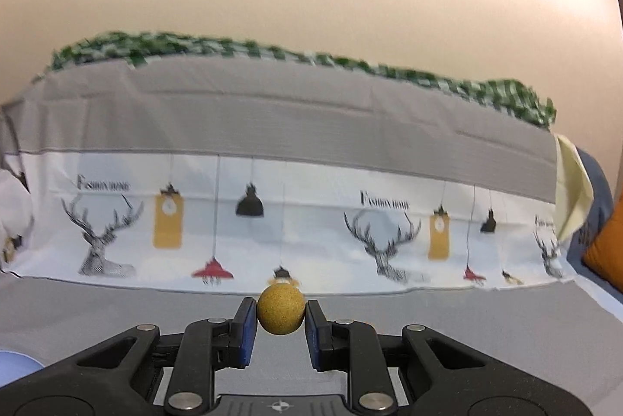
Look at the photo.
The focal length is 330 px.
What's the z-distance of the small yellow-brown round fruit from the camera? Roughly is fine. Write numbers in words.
Five inches.
